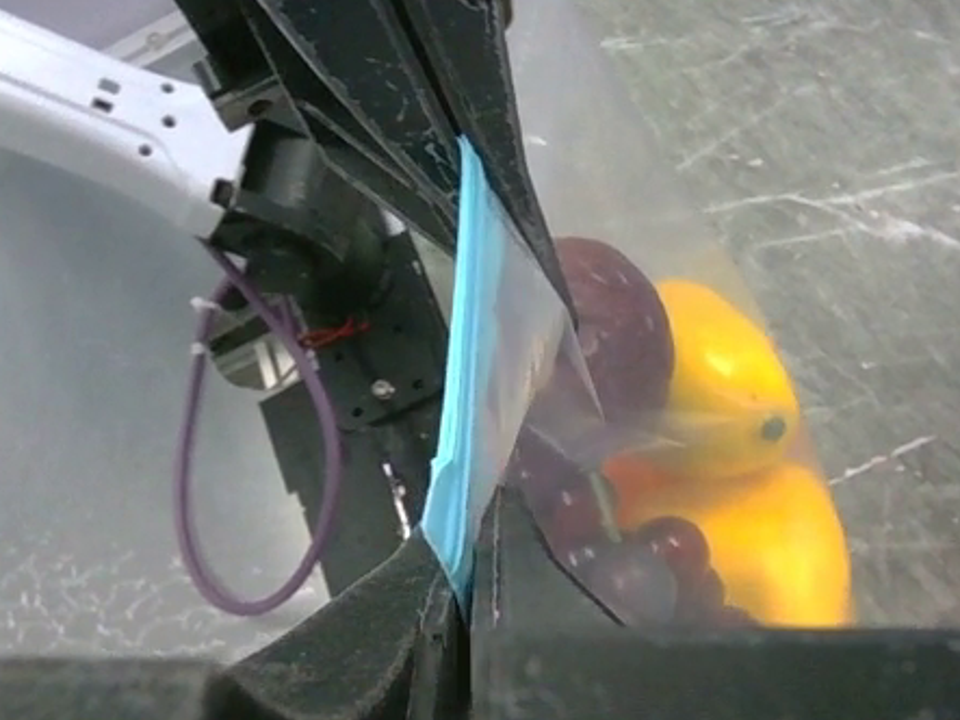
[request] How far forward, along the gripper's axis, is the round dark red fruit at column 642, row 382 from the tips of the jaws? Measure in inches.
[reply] around 2.8 inches
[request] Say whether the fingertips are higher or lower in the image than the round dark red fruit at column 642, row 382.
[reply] lower
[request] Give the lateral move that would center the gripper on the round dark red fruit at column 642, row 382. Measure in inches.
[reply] right: 1.4 inches
